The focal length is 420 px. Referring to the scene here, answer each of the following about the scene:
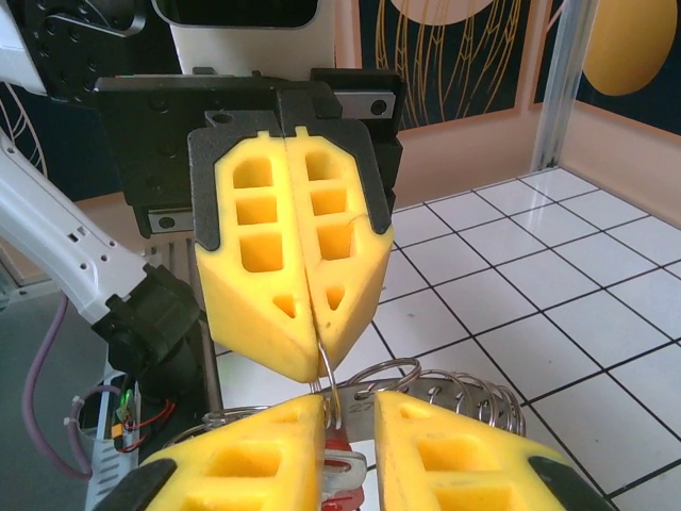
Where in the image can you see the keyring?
(458, 396)

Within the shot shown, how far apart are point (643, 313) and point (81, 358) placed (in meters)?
0.706

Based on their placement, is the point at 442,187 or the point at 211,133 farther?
the point at 442,187

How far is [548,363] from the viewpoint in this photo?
46.7 centimetres

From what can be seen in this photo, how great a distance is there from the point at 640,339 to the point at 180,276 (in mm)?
621

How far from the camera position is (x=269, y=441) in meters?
0.070

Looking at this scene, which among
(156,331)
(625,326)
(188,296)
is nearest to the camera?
(156,331)

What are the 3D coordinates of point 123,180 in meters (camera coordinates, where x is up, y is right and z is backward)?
(0.026, -0.071, -0.138)

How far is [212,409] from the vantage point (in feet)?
1.485

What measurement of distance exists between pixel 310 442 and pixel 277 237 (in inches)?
2.03

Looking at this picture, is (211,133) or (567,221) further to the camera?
(567,221)

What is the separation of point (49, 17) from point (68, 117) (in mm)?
458

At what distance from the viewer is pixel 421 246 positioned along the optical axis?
25.90 inches

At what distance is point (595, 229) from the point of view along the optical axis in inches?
25.83

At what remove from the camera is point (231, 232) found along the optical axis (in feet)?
0.335

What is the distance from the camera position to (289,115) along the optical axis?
0.123 meters

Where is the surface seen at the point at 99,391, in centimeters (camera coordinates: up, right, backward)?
(-15.2, -27.9, -48.4)

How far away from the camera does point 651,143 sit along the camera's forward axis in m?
0.683
